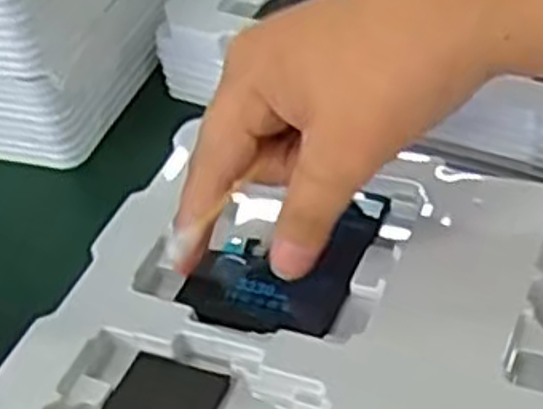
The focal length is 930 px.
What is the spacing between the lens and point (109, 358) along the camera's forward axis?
32.9cm

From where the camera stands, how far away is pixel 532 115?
36.4cm

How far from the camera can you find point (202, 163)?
0.32 m

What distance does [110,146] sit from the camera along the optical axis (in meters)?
0.49

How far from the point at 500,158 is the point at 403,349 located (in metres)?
0.11

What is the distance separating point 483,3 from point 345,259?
0.11 meters

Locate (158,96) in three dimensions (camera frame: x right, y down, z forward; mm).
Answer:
(-57, -54, 477)

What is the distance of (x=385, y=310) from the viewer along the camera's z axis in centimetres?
32.1

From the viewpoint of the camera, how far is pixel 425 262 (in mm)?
337

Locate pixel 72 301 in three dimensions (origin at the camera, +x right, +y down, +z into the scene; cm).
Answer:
(-7.4, 3.6, 34.4)

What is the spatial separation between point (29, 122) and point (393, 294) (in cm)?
19.9

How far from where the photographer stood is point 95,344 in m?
0.33

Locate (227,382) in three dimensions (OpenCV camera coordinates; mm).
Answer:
(-15, 62, 318)

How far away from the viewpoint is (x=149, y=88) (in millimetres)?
479

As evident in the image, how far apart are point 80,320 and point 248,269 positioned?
6.6 centimetres

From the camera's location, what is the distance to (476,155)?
15.22 inches
